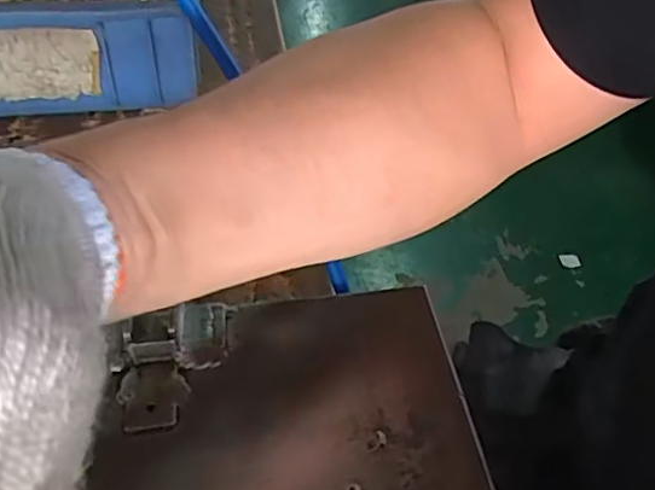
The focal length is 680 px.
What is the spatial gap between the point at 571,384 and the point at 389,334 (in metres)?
0.20

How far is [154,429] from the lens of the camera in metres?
0.30

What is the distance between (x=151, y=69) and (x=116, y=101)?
0.116 feet

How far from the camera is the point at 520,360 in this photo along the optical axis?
528mm

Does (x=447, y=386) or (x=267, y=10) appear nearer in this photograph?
(x=447, y=386)

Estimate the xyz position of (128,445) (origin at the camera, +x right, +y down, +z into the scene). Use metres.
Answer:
(-0.080, 0.081, 0.296)

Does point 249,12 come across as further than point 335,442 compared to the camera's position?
Yes

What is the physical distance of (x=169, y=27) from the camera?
0.43 metres

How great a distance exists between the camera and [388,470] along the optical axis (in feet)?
0.96

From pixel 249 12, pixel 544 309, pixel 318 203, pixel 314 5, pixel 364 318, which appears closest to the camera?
pixel 318 203

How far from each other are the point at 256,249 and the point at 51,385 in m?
0.14

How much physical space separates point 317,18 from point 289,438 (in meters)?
2.06

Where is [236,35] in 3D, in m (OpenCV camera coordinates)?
(-0.076, -0.176, 0.563)

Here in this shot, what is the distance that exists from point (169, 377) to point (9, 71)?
0.816 ft

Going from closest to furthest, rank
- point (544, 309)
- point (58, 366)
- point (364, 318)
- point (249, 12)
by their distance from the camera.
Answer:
point (58, 366), point (364, 318), point (249, 12), point (544, 309)

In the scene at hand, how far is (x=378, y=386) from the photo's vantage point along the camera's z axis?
1.050 feet

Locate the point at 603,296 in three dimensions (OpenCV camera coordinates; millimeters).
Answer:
(568, 105, 1371)

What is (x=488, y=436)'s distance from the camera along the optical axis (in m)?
0.49

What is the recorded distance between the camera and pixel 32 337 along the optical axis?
9.9 centimetres

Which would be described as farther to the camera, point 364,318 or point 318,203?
point 364,318

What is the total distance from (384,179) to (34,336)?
0.18 meters

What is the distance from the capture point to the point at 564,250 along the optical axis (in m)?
1.40

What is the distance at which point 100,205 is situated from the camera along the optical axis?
183 mm
